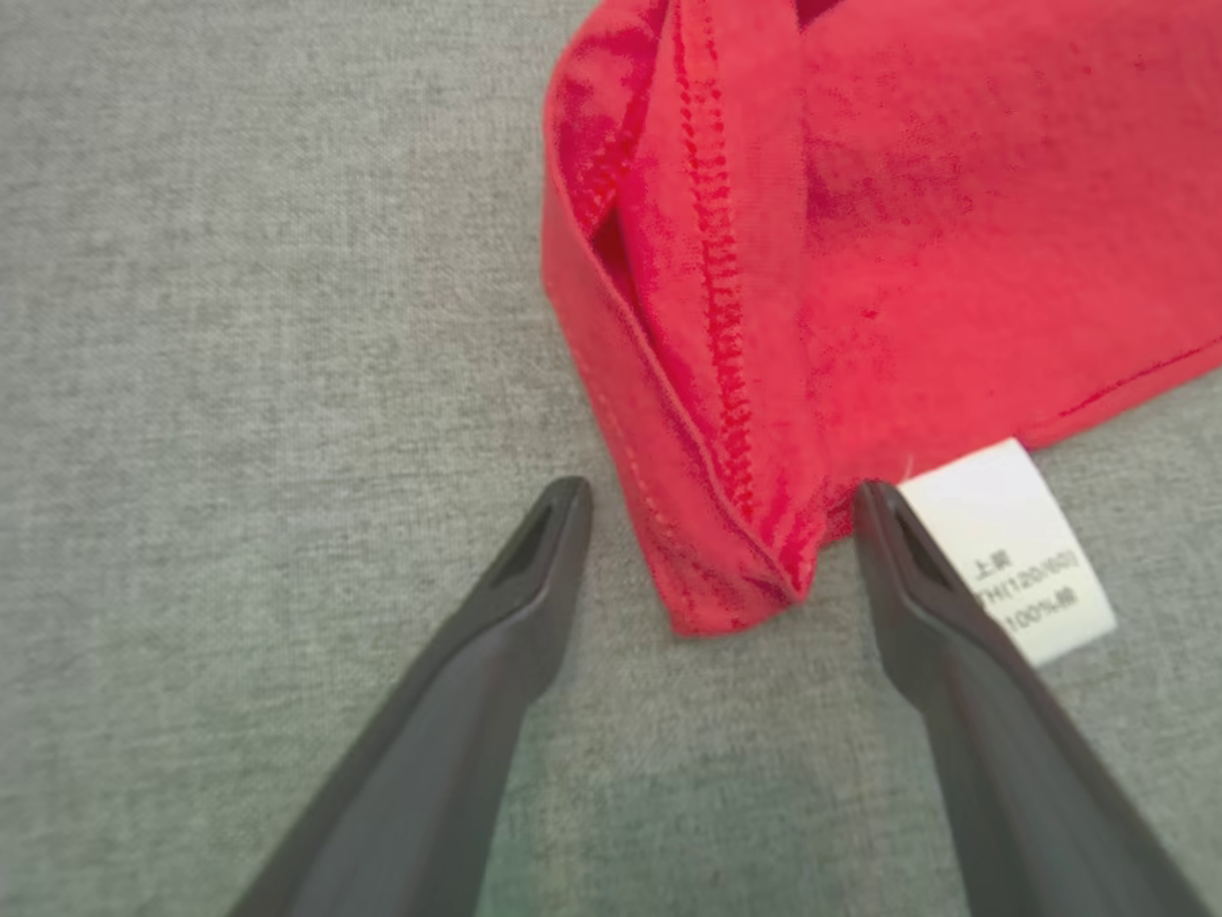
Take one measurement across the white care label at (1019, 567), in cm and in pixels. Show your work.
Actual span ≈ 3.2 cm
Edge pixels: (957, 461), (1068, 651)
Span in the image = √((1068 - 957)² + (651 - 461)²) = 220 px
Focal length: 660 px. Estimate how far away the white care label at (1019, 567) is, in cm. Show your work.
Depth = focal length × actual span / span in the image = 660 × 3.2 / 220 = 9.6 cm
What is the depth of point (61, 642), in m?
0.084
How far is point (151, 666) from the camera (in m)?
0.084
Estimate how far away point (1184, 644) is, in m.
0.105
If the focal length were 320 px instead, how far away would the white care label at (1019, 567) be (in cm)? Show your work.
Depth = focal length × actual span / span in the image = 320 × 3.2 / 220 = 4.7 cm
